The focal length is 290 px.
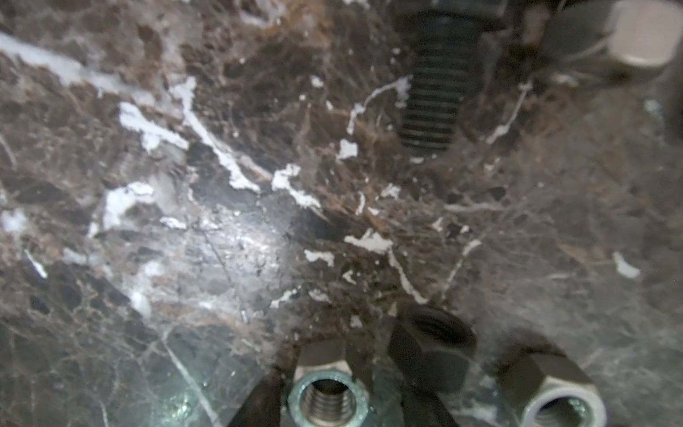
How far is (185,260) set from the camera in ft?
0.30

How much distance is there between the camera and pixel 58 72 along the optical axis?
0.08 m

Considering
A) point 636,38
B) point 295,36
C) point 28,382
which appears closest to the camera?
point 636,38

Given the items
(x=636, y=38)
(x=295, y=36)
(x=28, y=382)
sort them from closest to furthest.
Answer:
1. (x=636, y=38)
2. (x=295, y=36)
3. (x=28, y=382)

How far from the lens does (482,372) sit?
3.66 inches

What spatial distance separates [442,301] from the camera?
89 mm

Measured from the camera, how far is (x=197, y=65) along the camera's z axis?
0.258 ft

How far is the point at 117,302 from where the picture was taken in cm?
9.4

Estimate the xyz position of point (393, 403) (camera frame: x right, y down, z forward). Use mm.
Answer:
(17, 59, 97)

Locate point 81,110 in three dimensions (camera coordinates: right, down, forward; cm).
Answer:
(-7.2, -2.7, 8.2)

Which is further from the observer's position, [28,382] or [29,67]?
[28,382]

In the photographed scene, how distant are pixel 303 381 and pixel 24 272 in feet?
0.32

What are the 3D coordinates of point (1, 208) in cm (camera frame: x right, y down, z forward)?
(-10.4, -0.1, 9.0)

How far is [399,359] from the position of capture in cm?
8.1

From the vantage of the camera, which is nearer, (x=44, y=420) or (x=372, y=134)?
(x=372, y=134)

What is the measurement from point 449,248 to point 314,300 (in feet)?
0.14

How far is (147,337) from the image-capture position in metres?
0.10

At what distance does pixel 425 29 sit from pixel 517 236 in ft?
0.19

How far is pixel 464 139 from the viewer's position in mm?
79

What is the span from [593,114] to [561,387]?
6.9cm

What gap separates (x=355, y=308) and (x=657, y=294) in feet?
0.29

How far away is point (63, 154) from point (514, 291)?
0.14 m

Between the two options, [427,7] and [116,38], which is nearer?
[427,7]
